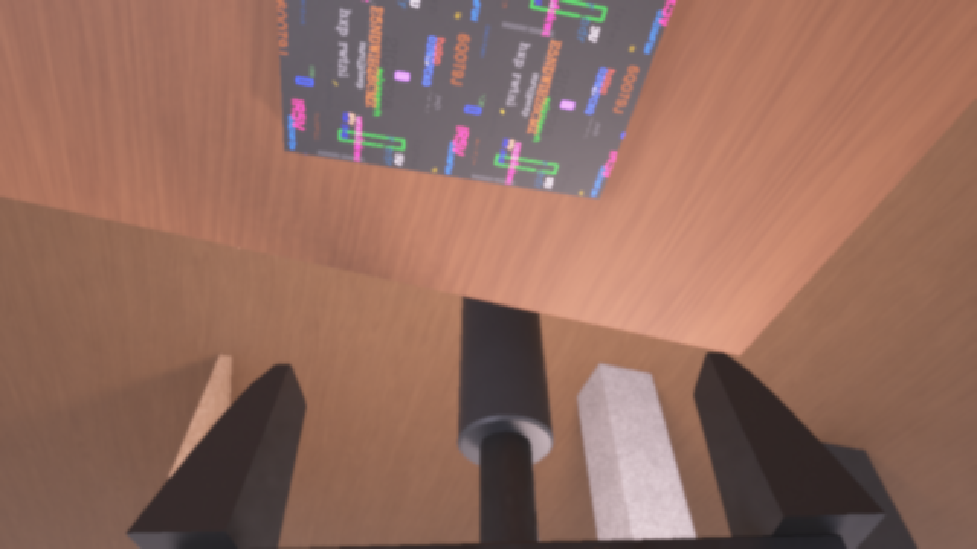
The book closer than 10 centimeters to the fingertips? (yes/no) No
Check whether the point at [533, 162] lies right of the TCP. (yes/no) Yes
How far is the point at [628, 86] from me, looking through this camera? Around 32.2 centimeters.
Is the point at [799, 148] within a radius of 20 centimeters around the gripper fingertips? (yes/no) No
Tell me how far into the scene the point at [533, 162] sits, measured from the camera. Close to 35.3 centimeters.
In order to align with the point at [628, 86], should the arm translate left or right? Right, as far as I can tell.
